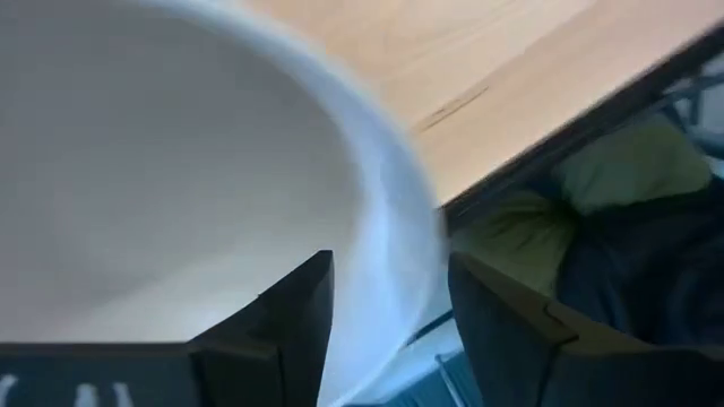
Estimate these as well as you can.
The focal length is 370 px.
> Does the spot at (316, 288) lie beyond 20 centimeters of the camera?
No.
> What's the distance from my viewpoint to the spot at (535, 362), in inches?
2.5
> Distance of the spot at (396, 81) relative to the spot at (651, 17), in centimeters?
12.3
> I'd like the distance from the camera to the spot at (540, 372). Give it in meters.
0.063
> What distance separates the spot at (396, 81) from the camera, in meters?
0.164
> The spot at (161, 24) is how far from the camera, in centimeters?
12.9
